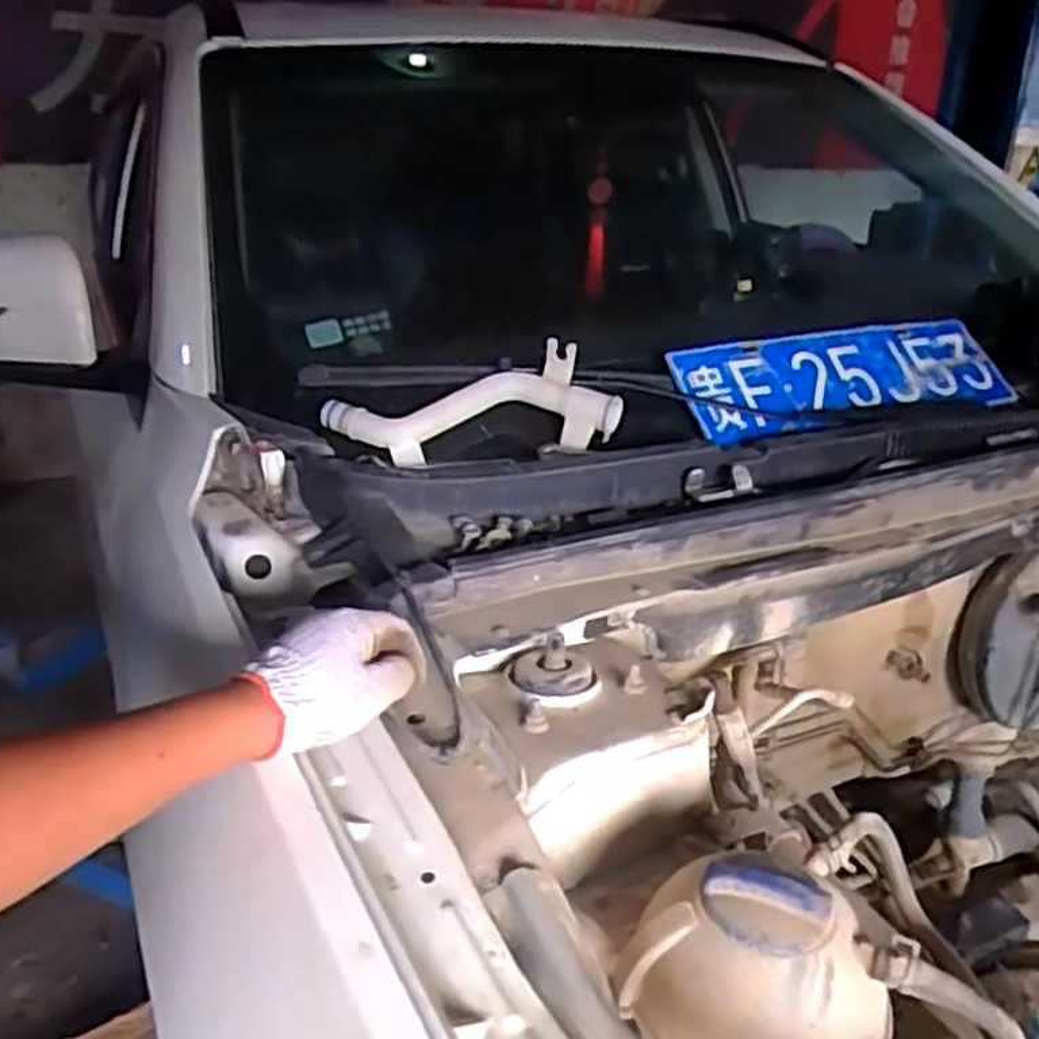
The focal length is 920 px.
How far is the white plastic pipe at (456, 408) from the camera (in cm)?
92.4
